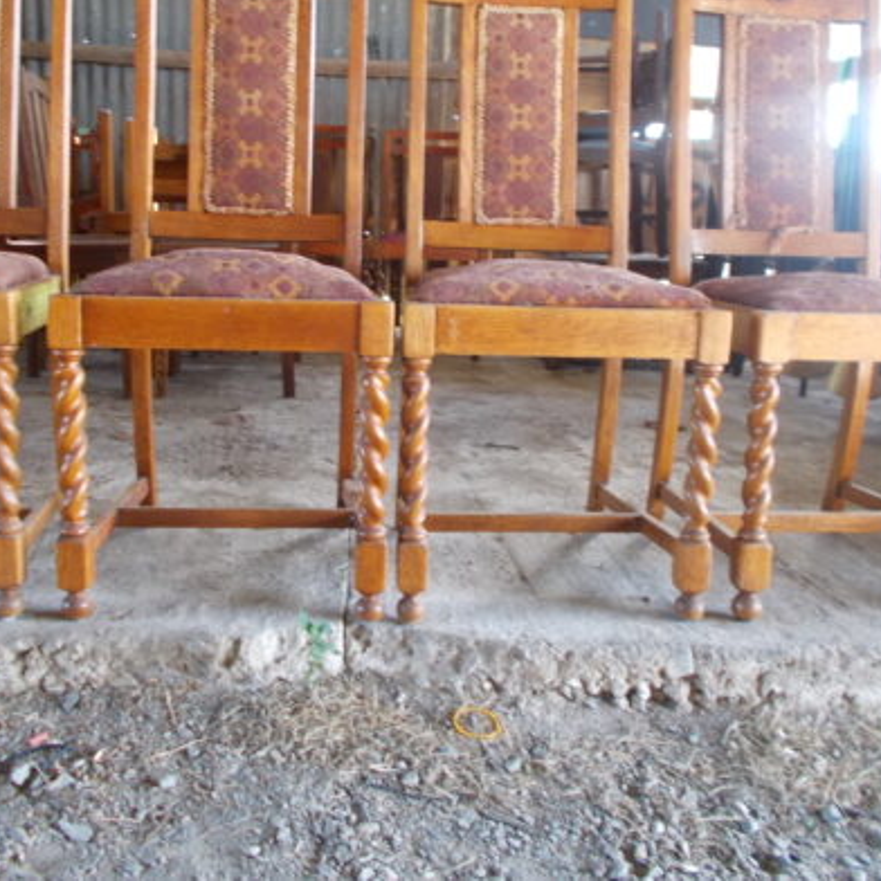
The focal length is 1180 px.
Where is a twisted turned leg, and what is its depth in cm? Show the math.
Position in the image: (5, 482)
Edge pixels: (1, 344), (7, 616)
Apparent size = sqrt((7 - 1)^2 + (616 - 344)^2) = 272 px
True size ≈ 36.2 cm
Distance from the camera = focal length * true size / apparent size = 1180 * 36.2 / 272 = 157.0 cm
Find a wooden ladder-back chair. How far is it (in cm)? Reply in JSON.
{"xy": [237, 210], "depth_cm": 189.2}
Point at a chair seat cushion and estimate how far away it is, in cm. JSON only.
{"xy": [846, 295], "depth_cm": 166.3}
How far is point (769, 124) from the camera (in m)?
1.982
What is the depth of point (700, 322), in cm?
162.8
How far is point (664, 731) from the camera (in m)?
1.513
